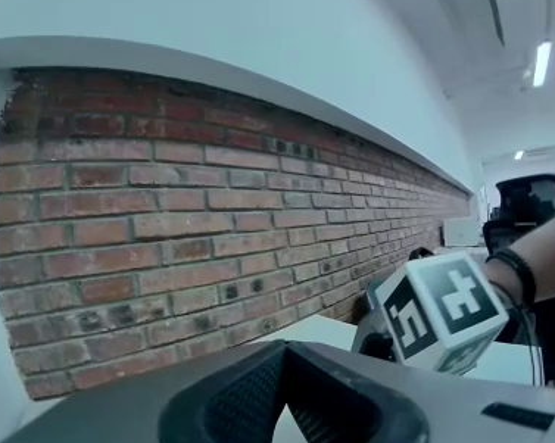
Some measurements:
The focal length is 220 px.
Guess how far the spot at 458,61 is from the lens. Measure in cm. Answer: It's roughly 211.4 cm from the lens.
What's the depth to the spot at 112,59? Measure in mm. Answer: Around 337 mm.
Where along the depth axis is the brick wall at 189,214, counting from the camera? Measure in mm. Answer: Looks like 499 mm.
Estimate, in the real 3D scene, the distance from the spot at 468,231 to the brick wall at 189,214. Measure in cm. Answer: 216.4 cm or so.
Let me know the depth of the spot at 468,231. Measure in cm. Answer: Roughly 158.2 cm.
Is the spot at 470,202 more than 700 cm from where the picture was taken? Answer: No.
